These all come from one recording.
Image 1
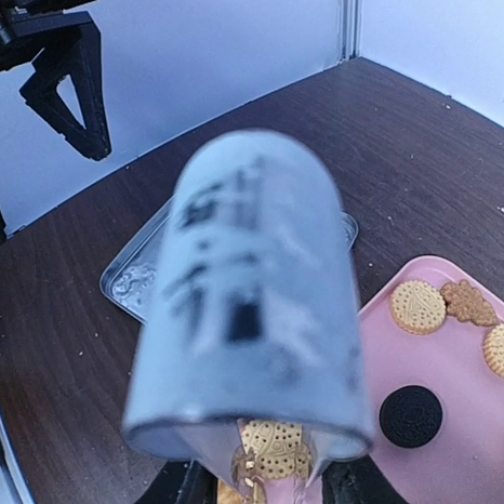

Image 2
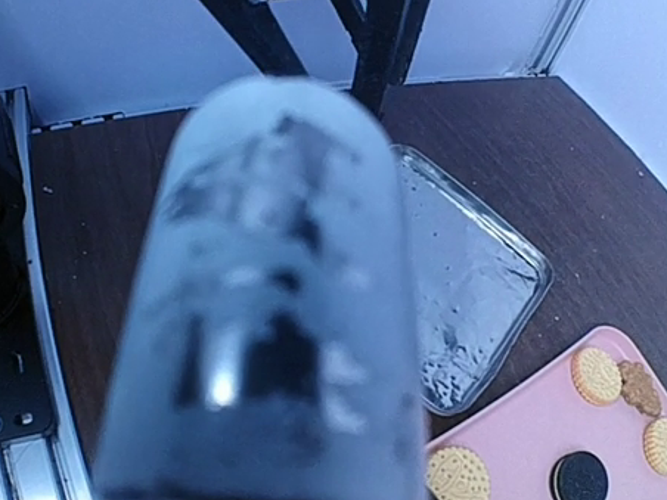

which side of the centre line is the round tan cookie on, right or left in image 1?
right
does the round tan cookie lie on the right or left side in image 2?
right
